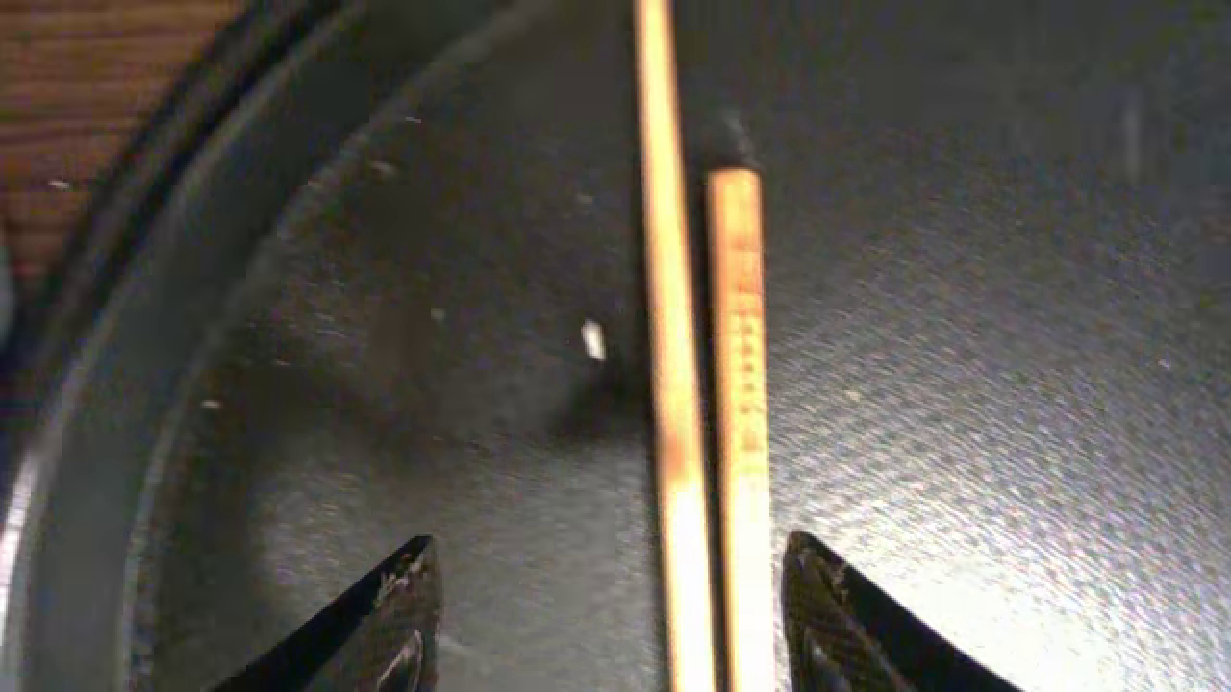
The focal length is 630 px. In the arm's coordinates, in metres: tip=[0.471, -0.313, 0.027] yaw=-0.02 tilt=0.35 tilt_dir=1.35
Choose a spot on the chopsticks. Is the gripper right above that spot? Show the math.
Chopsticks: at (668, 387)
Where the gripper would land: (603, 505)
Offset right in the picture ≈ 0.012 m
Offset up in the picture ≈ 0.024 m
Picture right, in the arm's axes = (cos(yaw), sin(yaw)) = (cos(-0.02), sin(-0.02)) = (1.000, -0.020)
Picture up, in the arm's axes = (-sin(yaw), cos(yaw)) = (0.020, 1.000)
Move = offset right * picture right + offset up * picture up = 0.012 * (1.000, -0.020) + 0.024 * (0.020, 1.000) = (0.012, 0.024) m
Target = tip + move = (0.471, -0.313) + (0.012, 0.024) = (0.483, -0.289) m
Distance to move = sqrt(0.012^2 + 0.024^2) = 0.027 m
Lined up (within 0.02 m)? 0.027 >= 0.02, so no
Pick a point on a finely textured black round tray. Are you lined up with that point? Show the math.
Finely textured black round tray: at (1001, 346)
Where the gripper would land: (603, 505)
Offset right in the picture ≈ 0.077 m
Offset up in the picture ≈ 0.032 m
Picture right, in the arm's axes = (cos(yaw), sin(yaw)) = (cos(-0.02), sin(-0.02)) = (1.000, -0.020)
Picture up, in the arm's axes = (-sin(yaw), cos(yaw)) = (0.020, 1.000)
Move = offset right * picture right + offset up * picture up = 0.077 * (1.000, -0.020) + 0.032 * (0.020, 1.000) = (0.078, 0.030) m
Target = tip + move = (0.471, -0.313) + (0.078, 0.030) = (0.549, -0.283) m
Distance to move = sqrt(0.078^2 + 0.030^2) = 0.084 m
Lined up (within 0.02 m)? 0.084 >= 0.02, so no
